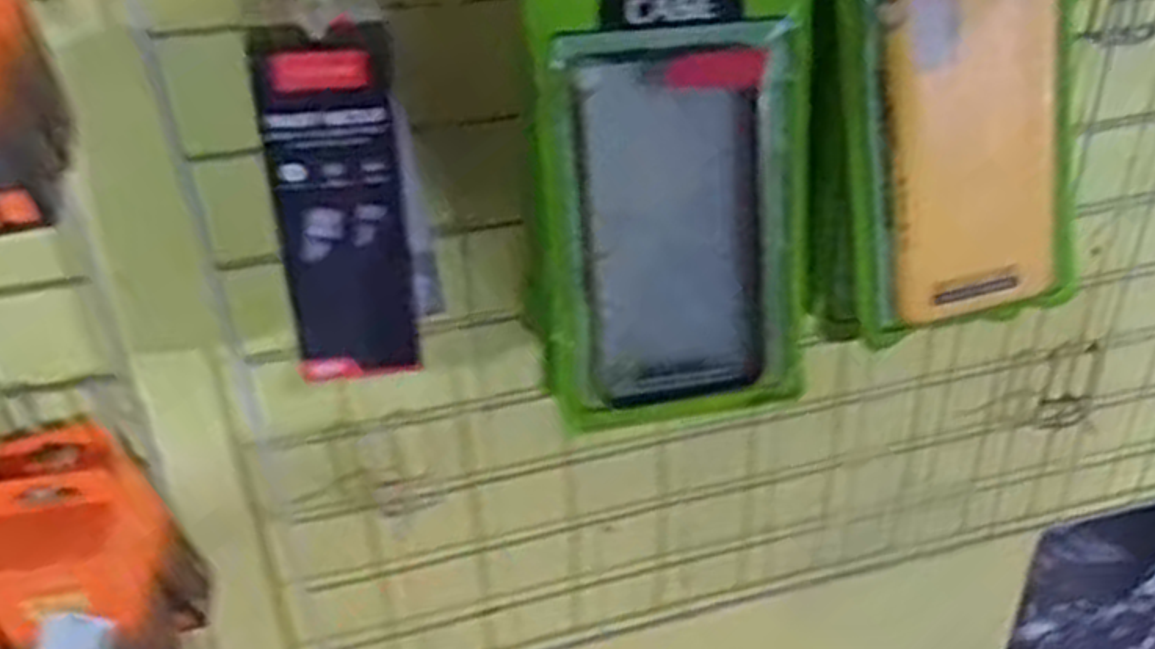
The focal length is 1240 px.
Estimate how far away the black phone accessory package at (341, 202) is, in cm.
51.1
